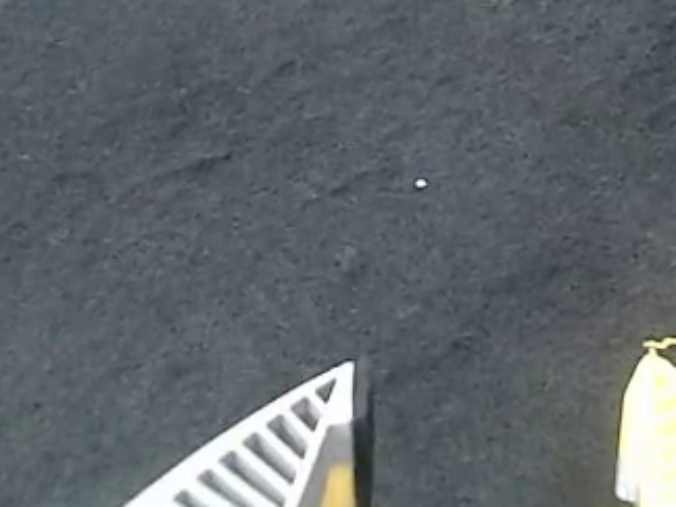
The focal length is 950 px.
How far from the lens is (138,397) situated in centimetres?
19.3

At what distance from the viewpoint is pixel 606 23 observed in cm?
19.8

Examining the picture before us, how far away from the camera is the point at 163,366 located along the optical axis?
19.4cm

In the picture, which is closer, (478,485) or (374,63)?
(478,485)

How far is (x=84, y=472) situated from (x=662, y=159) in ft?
0.42

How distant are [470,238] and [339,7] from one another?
6.3 cm

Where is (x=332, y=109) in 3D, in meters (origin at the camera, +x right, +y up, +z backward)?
(-0.001, 0.031, -0.205)

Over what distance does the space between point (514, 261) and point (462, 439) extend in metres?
0.04

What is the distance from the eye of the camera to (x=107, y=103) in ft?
0.71

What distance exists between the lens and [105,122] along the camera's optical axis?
21.5 centimetres

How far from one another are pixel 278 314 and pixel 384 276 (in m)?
0.02

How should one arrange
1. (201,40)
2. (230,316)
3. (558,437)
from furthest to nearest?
(201,40) > (230,316) > (558,437)

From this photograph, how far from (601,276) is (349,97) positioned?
0.07 metres

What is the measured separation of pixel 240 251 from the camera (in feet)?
0.65

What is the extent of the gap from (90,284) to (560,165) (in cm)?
10.0

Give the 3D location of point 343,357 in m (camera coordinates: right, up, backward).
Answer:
(0.001, -0.020, -0.187)

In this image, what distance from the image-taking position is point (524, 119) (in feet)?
0.64

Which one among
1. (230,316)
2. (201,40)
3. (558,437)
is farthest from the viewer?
(201,40)

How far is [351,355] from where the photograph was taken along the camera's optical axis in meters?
0.19

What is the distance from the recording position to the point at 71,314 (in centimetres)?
20.2

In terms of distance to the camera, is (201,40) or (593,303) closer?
(593,303)

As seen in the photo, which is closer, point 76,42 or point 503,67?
point 503,67

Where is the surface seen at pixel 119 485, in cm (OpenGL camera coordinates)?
(-4.2, -4.4, -18.8)
